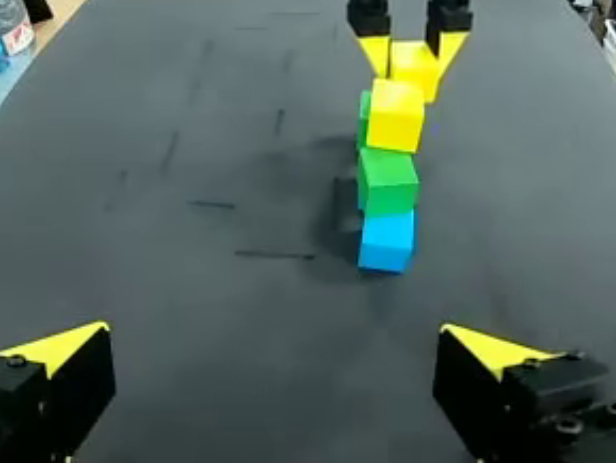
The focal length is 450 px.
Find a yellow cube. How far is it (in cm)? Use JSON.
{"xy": [395, 103], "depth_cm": 24.3}
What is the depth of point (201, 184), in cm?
32.9
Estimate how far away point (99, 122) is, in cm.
38.4
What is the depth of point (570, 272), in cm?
25.7
